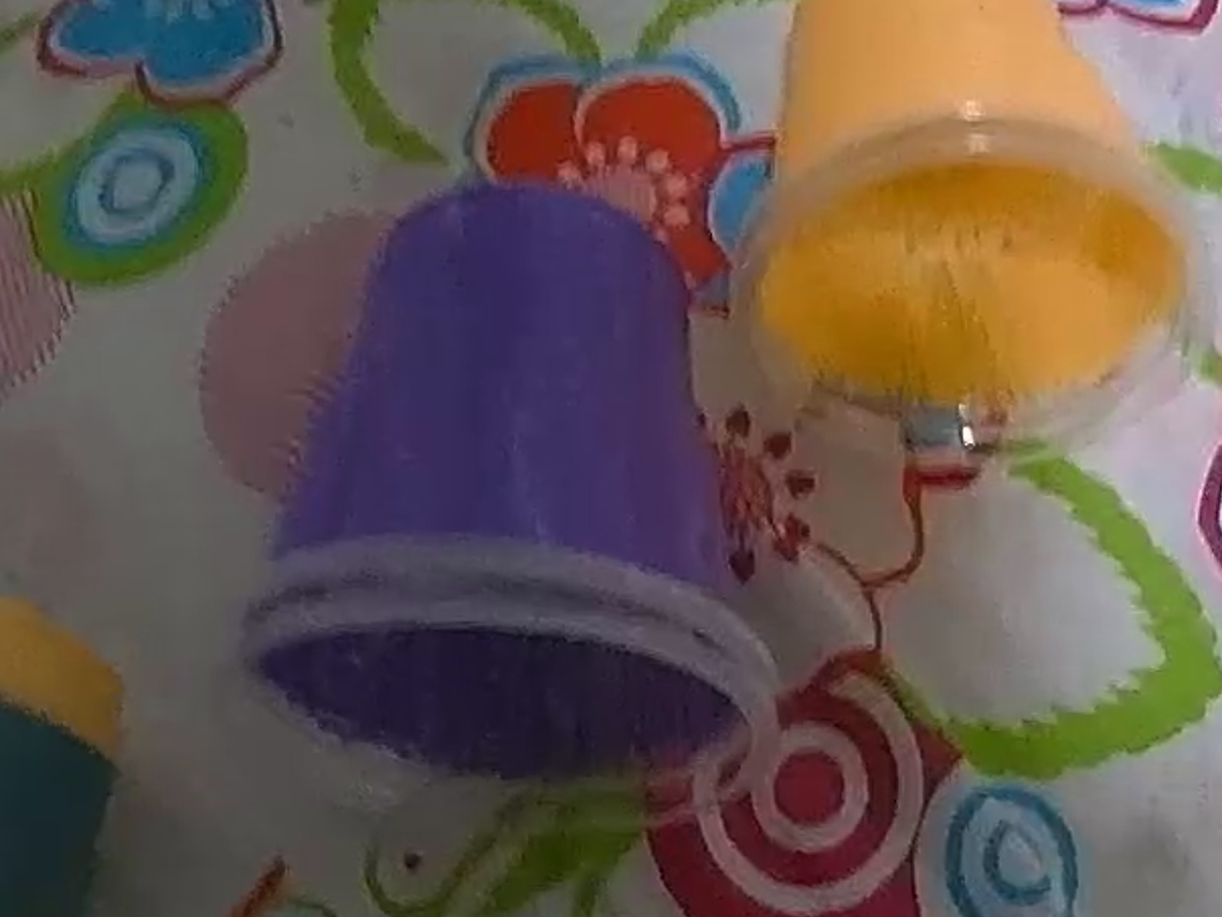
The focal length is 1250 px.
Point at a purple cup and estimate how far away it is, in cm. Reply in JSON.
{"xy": [494, 584], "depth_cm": 13.6}
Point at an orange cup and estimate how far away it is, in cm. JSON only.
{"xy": [966, 256], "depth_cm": 21.6}
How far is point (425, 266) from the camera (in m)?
0.174
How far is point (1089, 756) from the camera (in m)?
0.198
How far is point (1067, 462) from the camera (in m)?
0.215
